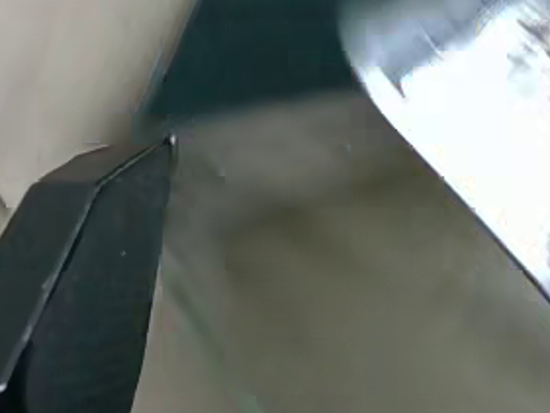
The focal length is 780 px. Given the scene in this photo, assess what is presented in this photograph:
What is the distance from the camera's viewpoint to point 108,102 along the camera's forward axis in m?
0.149

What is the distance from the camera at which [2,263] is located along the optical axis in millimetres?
70

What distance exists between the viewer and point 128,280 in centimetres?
8.2

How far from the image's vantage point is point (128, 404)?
8.3 cm

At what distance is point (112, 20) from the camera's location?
13.7 centimetres

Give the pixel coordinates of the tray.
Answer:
(547,73)

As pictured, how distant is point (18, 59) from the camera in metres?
0.162
